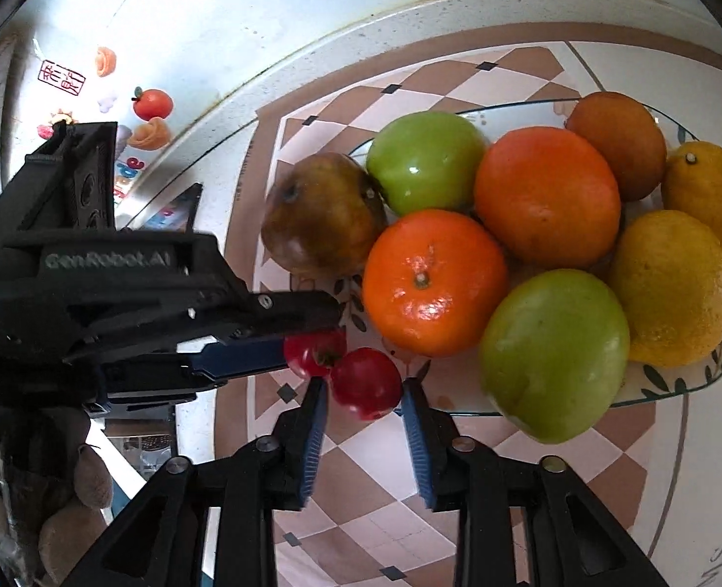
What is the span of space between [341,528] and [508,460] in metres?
0.15

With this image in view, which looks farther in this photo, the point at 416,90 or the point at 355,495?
the point at 416,90

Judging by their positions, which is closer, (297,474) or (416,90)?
(297,474)

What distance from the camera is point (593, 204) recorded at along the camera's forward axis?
0.260ft

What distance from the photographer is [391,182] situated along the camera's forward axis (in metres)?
0.13

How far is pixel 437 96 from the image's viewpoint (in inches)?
7.43

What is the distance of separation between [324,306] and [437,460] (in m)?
0.08

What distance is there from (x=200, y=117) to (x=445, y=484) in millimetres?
426

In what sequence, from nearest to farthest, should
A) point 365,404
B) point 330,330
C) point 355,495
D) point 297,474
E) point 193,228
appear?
point 297,474 < point 365,404 < point 330,330 < point 355,495 < point 193,228

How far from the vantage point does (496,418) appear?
0.13 meters

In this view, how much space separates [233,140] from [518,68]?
1.032 ft

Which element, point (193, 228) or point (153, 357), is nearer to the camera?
point (153, 357)

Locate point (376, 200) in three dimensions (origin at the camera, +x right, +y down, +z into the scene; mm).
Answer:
(7, -41, 132)

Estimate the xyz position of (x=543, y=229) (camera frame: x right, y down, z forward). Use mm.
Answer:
(62, -23, 90)

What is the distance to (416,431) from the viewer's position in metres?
0.09

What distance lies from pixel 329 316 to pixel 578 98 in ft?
0.71

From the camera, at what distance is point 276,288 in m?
0.22

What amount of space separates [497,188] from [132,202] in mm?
605

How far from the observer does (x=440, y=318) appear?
105 mm

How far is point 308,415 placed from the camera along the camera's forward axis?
8.7 cm

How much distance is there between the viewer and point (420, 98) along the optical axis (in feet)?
0.64

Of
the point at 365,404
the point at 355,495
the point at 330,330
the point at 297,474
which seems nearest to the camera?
the point at 297,474

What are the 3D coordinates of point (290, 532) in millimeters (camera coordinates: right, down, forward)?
(-54, 176, 172)
